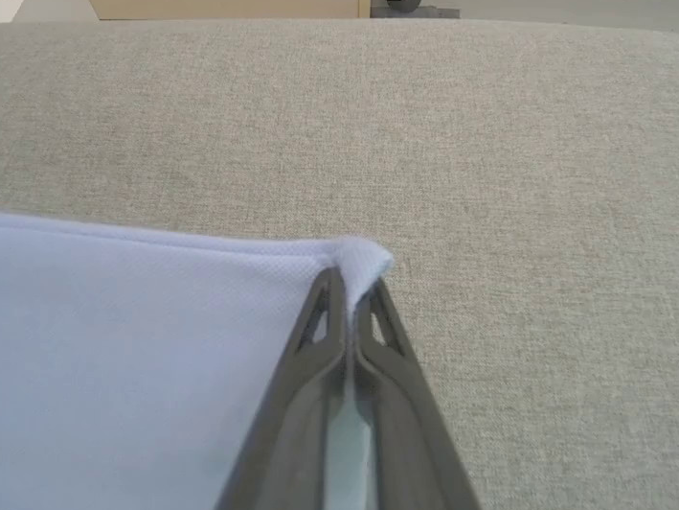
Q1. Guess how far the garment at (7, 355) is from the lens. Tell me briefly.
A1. The garment at (7, 355) is at a depth of 167 mm.

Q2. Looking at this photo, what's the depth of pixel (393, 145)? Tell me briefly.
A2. Along the camera's viewing axis, pixel (393, 145) is 227 mm out.

